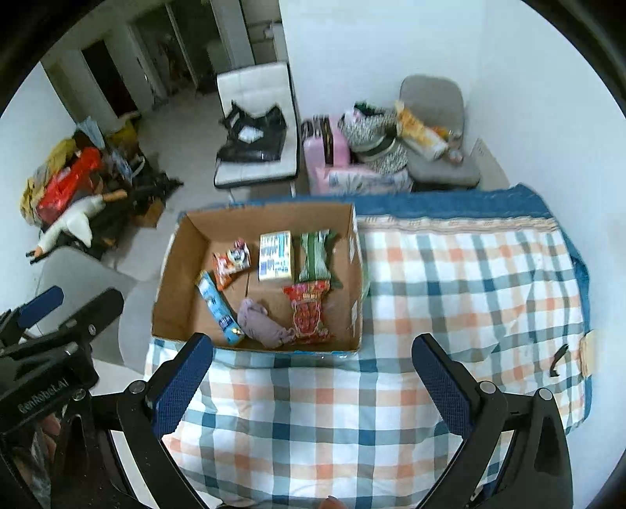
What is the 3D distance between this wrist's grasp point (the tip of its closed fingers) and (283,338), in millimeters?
258

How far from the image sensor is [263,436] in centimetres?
31.9

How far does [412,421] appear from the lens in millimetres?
316

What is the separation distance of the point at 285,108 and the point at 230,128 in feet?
1.02

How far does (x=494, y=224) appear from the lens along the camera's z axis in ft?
1.49

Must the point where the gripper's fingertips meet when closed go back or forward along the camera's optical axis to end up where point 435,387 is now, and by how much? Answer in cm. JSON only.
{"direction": "back", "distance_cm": 5.0}

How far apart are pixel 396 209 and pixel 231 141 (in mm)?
986

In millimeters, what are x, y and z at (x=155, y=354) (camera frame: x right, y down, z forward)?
(-330, 190, 409)

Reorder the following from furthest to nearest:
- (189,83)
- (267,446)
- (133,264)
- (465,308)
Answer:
1. (189,83)
2. (133,264)
3. (465,308)
4. (267,446)

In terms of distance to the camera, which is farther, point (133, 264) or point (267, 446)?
point (133, 264)

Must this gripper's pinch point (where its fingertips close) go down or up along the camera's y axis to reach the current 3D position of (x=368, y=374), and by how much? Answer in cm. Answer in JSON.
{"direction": "down", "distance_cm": 14.3}

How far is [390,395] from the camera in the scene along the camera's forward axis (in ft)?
1.12

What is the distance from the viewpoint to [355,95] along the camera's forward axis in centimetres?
103.1

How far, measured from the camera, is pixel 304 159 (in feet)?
3.81

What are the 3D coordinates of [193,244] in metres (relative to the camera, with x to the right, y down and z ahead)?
(-0.246, -0.044, 0.463)

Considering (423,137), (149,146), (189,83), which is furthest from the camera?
(189,83)

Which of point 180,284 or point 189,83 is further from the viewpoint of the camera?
point 189,83

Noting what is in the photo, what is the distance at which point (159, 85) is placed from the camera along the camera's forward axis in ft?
9.04

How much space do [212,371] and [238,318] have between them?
0.11m

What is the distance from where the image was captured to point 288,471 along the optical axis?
0.937 feet

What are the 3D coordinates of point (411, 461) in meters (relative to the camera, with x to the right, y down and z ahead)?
(0.171, 0.334, 0.281)

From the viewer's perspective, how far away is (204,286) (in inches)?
17.24

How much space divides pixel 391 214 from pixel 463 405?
0.49m

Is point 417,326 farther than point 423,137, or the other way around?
point 423,137

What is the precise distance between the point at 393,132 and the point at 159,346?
4.157 feet

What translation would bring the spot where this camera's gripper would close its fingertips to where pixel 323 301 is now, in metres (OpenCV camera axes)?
(0.022, 0.028, 0.301)

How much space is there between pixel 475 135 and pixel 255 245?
126.6 centimetres
